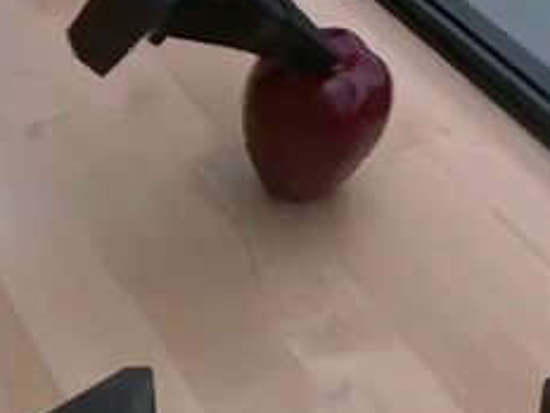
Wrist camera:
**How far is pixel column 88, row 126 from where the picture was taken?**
42.6 cm.

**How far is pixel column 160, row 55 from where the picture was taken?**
47.3 cm.

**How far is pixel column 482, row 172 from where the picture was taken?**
42.7 cm.

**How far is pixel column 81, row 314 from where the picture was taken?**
34.2 cm.

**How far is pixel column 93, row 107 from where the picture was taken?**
43.7 cm.

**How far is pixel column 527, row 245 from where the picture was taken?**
39.3 cm.

